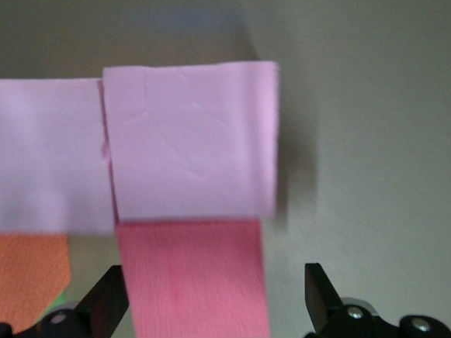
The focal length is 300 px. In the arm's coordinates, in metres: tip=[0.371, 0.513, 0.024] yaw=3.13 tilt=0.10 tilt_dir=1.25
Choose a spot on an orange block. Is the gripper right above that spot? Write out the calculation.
Orange block: pixel (29, 273)
Where the gripper would land: (217, 267)
Error right in the picture ≈ -0.099 m
Error up in the picture ≈ 0.001 m
Picture right, in the arm's axes = (cos(yaw), sin(yaw)) = (cos(3.13), sin(3.13)) = (-1.000, 0.012)
Picture up, in the arm's axes = (-sin(yaw), cos(yaw)) = (-0.012, -1.000)
Move = error right × picture right + error up × picture up = -0.099 × (-1.000, 0.012) + 0.001 × (-0.012, -1.000) = (0.099, -0.002) m
Target = tip + move = (0.371, 0.513) + (0.099, -0.002) = (0.470, 0.511) m
Length of the move = √(0.099² + (-0.002)²) = 0.099 m
Lined up (within 0.02 m)? 0.099 ≥ 0.02, so no
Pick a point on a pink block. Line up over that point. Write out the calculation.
Pink block: pixel (194, 275)
Where the gripper would land: (217, 267)
Error right in the picture ≈ -0.005 m
Error up in the picture ≈ 0.019 m, after correcting for the viewing angle (in raw pixels, the point is below the landing spot)
Picture right, in the arm's axes = (cos(yaw), sin(yaw)) = (cos(3.13), sin(3.13)) = (-1.000, 0.012)
Picture up, in the arm's axes = (-sin(yaw), cos(yaw)) = (-0.012, -1.000)
Move = error right × picture right + error up × picture up = -0.005 × (-1.000, 0.012) + 0.019 × (-0.012, -1.000) = (0.005, -0.019) m
Target = tip + move = (0.371, 0.513) + (0.005, -0.019) = (0.376, 0.494) m
Length of the move = √(0.005² + (-0.019)²) = 0.01965 m
Lined up already (within 0.02 m)? 0.01965 < 0.02, so yes
